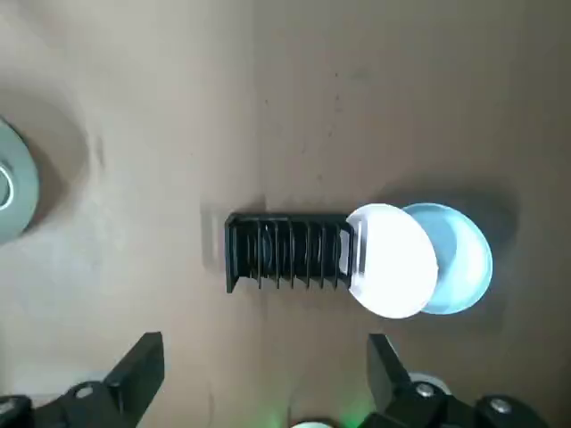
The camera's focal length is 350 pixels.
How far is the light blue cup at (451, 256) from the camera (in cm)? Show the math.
Physical size: about 17.0 cm
Endpoints: (442, 205), (462, 310)
Size in pixels = sqrt((462 - 442)^2 + (310 - 205)^2) = 107 px
Distance from the camera = focal length * physical size / size in pixels = 350 * 17.0 / 107 = 55.6 cm
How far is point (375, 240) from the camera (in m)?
0.59
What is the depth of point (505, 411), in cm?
8.6
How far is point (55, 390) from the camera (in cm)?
69.6
